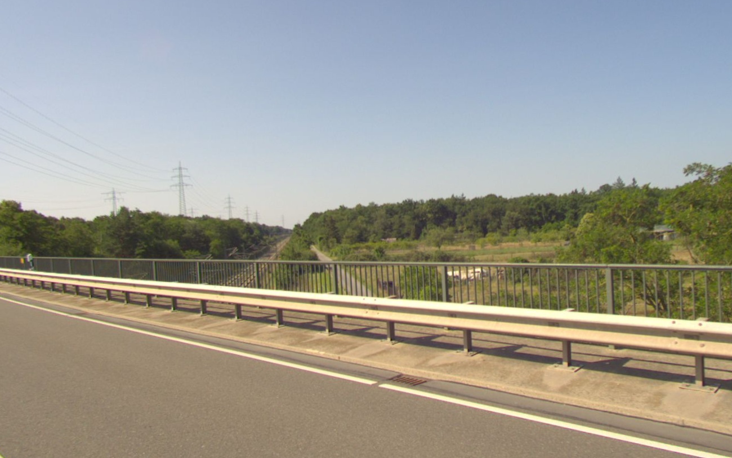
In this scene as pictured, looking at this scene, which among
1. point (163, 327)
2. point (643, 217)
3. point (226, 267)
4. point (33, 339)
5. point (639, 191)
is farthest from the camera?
point (643, 217)

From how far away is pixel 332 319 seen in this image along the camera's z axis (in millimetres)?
10010

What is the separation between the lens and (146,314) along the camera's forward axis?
1255 centimetres

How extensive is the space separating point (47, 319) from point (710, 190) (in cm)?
1452

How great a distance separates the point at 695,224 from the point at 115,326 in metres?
11.9

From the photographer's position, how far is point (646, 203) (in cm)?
1422

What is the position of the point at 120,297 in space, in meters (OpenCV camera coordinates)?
(-7.01, 1.91, 16.55)

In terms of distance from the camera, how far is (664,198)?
13553mm

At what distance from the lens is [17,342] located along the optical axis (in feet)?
31.2

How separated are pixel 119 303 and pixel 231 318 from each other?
17.7 feet

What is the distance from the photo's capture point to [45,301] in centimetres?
1679

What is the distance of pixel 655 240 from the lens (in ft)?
48.6

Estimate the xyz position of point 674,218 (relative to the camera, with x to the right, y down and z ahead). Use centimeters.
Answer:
(744, -24, 1309)

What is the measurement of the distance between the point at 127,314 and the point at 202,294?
9.28 ft

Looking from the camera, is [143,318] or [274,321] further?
[143,318]

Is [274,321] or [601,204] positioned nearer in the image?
[274,321]

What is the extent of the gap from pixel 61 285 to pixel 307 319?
12.0 m

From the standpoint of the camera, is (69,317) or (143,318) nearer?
(143,318)

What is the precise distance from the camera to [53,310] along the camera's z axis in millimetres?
14940

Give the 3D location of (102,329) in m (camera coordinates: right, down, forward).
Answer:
(-4.96, 1.84, 10.90)

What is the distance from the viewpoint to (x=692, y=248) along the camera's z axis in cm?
1346

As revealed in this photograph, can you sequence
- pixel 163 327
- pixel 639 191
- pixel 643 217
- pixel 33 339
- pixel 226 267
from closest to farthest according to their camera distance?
pixel 33 339
pixel 163 327
pixel 226 267
pixel 639 191
pixel 643 217

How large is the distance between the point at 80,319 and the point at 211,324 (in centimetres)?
414
